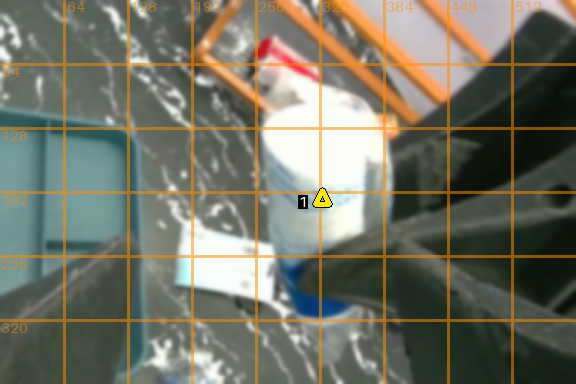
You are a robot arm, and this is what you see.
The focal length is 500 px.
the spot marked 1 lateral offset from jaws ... right 1.6 cm
